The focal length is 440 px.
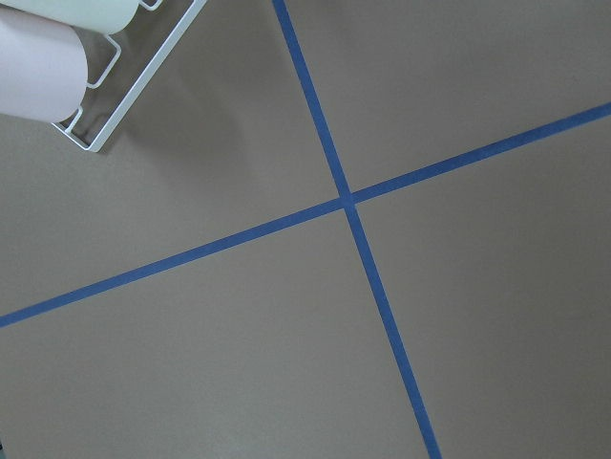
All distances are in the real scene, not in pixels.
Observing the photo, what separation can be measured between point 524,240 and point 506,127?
0.094m

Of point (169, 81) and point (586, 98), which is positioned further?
point (169, 81)

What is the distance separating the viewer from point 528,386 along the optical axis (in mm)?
370

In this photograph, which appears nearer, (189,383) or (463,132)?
(463,132)

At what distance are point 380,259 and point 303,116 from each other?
0.142 m

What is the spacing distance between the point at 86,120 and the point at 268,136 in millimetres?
174

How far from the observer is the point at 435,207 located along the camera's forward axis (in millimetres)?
375

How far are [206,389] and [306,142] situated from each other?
242 millimetres

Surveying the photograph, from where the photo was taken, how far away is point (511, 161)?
0.366m

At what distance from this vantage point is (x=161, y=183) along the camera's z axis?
0.407m

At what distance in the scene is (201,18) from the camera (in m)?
0.397

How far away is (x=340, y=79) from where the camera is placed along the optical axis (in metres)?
0.383

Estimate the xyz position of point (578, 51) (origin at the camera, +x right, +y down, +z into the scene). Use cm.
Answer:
(22.0, -14.6, 35.7)

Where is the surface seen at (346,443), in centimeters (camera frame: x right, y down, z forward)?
(3.5, 18.6, 39.2)

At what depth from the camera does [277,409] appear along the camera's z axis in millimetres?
399

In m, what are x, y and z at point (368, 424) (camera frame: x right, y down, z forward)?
(0.054, 0.168, 0.389)

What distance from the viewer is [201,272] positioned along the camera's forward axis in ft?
1.327

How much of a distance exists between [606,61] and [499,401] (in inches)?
11.44

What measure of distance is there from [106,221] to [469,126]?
0.335 metres

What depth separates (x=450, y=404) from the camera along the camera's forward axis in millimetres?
379

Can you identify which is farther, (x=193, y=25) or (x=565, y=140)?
(x=193, y=25)
